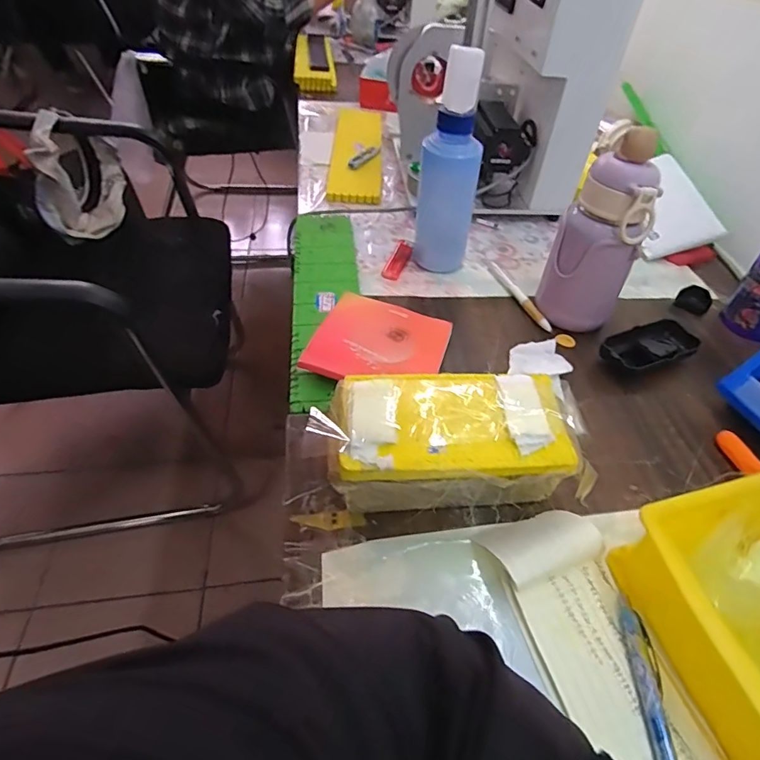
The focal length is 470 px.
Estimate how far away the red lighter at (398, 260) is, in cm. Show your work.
Opposite edges: (409, 242), (386, 279)
Physical span ≈ 5.5 cm
Span in the image = sqrt((409 - 386)^2 + (279 - 242)^2) = 44 px
Depth = focal length * physical span / span in the image = 470 * 5.5 / 44 = 58.8 cm
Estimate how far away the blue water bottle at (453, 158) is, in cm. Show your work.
Opposite edges: (460, 44), (441, 273)
Physical span ≈ 25.9 cm
Span in the image = sqrt((460 - 441)^2 + (273 - 44)^2) = 230 px
Depth = focal length * physical span / span in the image = 470 * 25.9 / 230 = 52.9 cm
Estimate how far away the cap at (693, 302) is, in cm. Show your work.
Opposite edges: (678, 292), (711, 307)
Physical span ≈ 4.6 cm
Span in the image = sqrt((711 - 678)^2 + (307 - 292)^2) = 36 px
Depth = focal length * physical span / span in the image = 470 * 4.6 / 36 = 60.1 cm
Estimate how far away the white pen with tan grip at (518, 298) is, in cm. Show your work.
Opposite edges: (488, 262), (552, 332)
Physical span ≈ 11.6 cm
Span in the image = sqrt((552 - 488)^2 + (332 - 262)^2) = 95 px
Depth = focal length * physical span / span in the image = 470 * 11.6 / 95 = 57.4 cm
